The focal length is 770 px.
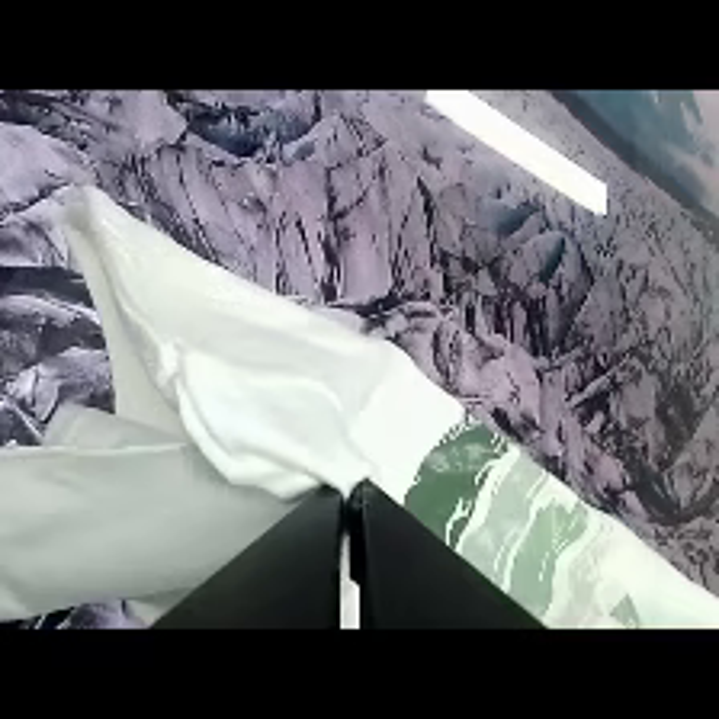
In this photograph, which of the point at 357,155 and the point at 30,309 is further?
the point at 357,155

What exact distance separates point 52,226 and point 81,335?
5.4 cm

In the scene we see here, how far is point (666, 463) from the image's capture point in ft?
1.978

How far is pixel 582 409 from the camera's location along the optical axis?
1.830 feet

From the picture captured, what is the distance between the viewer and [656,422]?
1.997ft

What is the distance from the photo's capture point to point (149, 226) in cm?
38.7

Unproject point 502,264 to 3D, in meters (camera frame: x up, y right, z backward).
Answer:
(0.076, 0.116, -0.541)

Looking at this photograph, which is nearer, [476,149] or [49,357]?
[49,357]

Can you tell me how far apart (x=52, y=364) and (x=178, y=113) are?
157mm

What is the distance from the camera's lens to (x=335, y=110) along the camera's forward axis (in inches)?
18.89

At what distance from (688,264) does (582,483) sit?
0.276 meters

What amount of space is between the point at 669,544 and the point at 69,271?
472 millimetres

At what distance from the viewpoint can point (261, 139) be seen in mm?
440

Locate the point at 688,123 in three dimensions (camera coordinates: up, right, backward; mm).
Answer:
(245, 344, -754)

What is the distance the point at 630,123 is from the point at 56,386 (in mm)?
570

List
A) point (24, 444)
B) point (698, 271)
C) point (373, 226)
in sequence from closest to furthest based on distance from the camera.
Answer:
1. point (24, 444)
2. point (373, 226)
3. point (698, 271)

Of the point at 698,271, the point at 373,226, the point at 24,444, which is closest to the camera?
the point at 24,444

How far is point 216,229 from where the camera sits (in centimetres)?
40.9

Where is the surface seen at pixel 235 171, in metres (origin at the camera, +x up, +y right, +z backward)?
(0.112, -0.056, -0.425)

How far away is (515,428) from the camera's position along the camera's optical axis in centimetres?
51.1

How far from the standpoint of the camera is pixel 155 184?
1.293 feet

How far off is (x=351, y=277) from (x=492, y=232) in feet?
0.458

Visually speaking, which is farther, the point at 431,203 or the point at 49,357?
the point at 431,203
